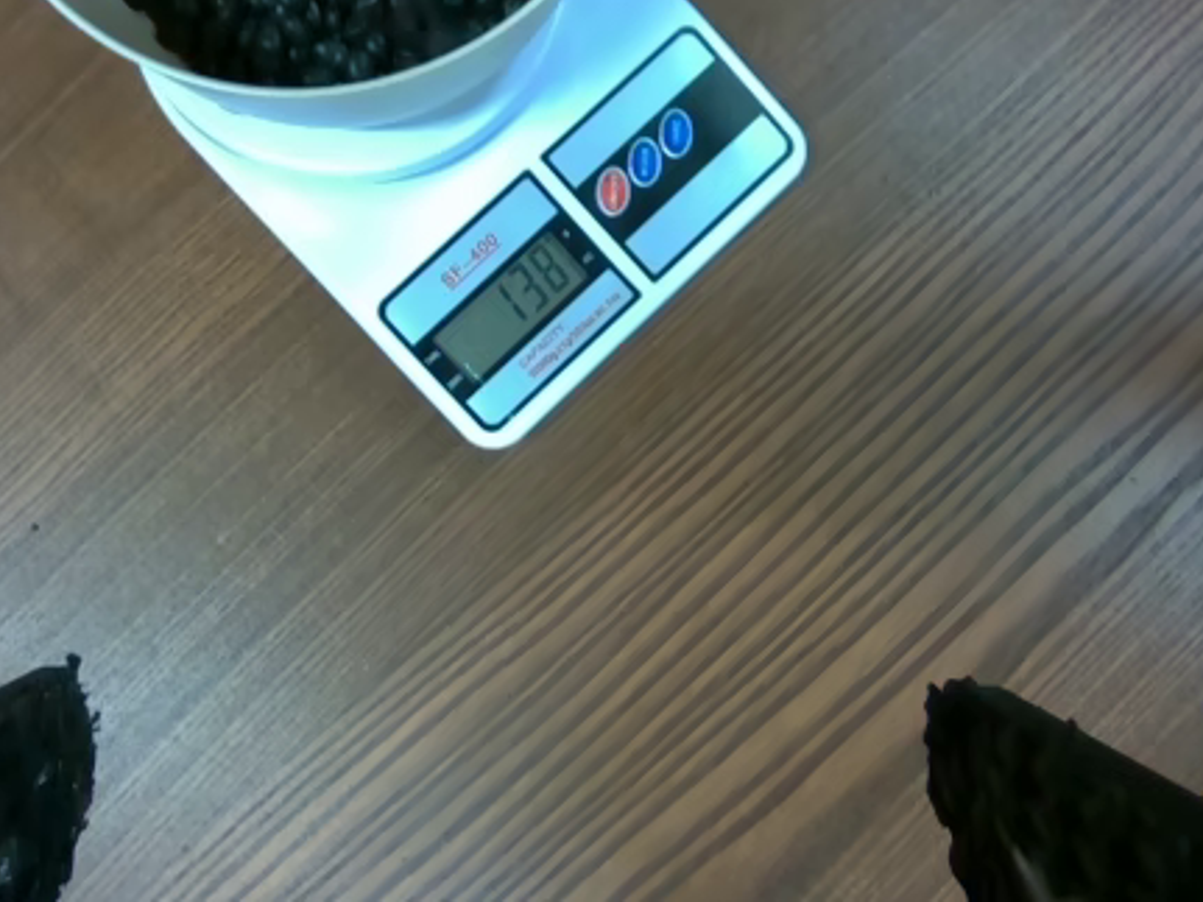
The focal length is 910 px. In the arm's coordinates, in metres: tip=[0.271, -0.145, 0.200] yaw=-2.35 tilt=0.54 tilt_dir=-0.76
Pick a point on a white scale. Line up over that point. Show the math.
White scale: pixel (503, 227)
Going straight down, the gripper lands at: (535, 556)
Error right in the image ≈ -0.012 m
Error up in the image ≈ 0.106 m
Image right, in the arm's axes = (cos(yaw), sin(yaw)) = (cos(-2.35), sin(-2.35)) = (-0.703, -0.711)
Image up, in the arm's axes = (-sin(yaw), cos(yaw)) = (0.711, -0.703)
Move = error right × image right + error up × image up = -0.012 × (-0.703, -0.711) + 0.106 × (0.711, -0.703) = (0.084, -0.066) m
Target = tip + move = (0.271, -0.145) + (0.084, -0.066) = (0.355, -0.211) m
Length of the move = √(0.084² + (-0.066)²) = 0.107 m
Lined up before the move (within 0.02 m)? 0.107 ≥ 0.02, so no
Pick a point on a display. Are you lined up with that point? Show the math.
Display: pixel (540, 277)
Going straight down, the gripper lands at: (535, 556)
Error right in the image ≈ 0.000 m
Error up in the image ≈ 0.091 m
Image right, in the arm's axes = (cos(yaw), sin(yaw)) = (cos(-2.35), sin(-2.35)) = (-0.703, -0.711)
Image up, in the arm's axes = (-sin(yaw), cos(yaw)) = (0.711, -0.703)
Move = error right × image right + error up × image up = 0.000 × (-0.703, -0.711) + 0.091 × (0.711, -0.703) = (0.065, -0.064) m
Target = tip + move = (0.271, -0.145) + (0.065, -0.064) = (0.336, -0.209) m
Length of the move = √(0.065² + (-0.064)²) = 0.091 m
Lined up (within 0.02 m)? 0.091 ≥ 0.02, so no
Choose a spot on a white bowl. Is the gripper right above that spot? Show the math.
White bowl: pixel (383, 101)
Going straight down, the gripper lands at: (535, 556)
Error right in the image ≈ -0.040 m
Error up in the image ≈ 0.120 m
Image right, in the arm's axes = (cos(yaw), sin(yaw)) = (cos(-2.35), sin(-2.35)) = (-0.703, -0.711)
Image up, in the arm's axes = (-sin(yaw), cos(yaw)) = (0.711, -0.703)
Move = error right × image right + error up × image up = -0.040 × (-0.703, -0.711) + 0.120 × (0.711, -0.703) = (0.113, -0.056) m
Target = tip + move = (0.271, -0.145) + (0.113, -0.056) = (0.384, -0.201) m
Length of the move = √(0.113² + (-0.056)²) = 0.126 m
Lined up (within 0.02 m)? 0.126 ≥ 0.02, so no
